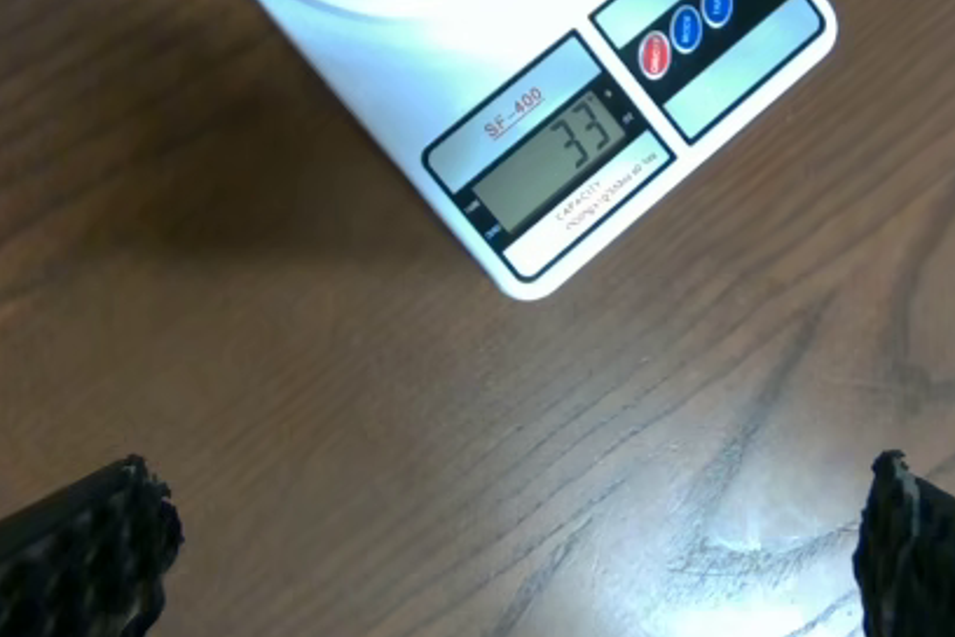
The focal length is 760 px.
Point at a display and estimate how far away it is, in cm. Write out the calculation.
Position in the image: (567, 148)
Edge pixels: (491, 210), (609, 114)
Apparent span = sqrt((609 - 491)**2 + (210 - 114)**2) = 152 px
True span ~ 5.1 cm
Depth = focal length * true span / apparent span = 760 * 5.1 / 152 = 25.5 cm
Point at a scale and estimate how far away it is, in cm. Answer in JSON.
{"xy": [551, 78], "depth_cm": 25.2}
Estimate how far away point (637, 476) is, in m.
0.261
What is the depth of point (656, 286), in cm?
26.8
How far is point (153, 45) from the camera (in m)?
0.263
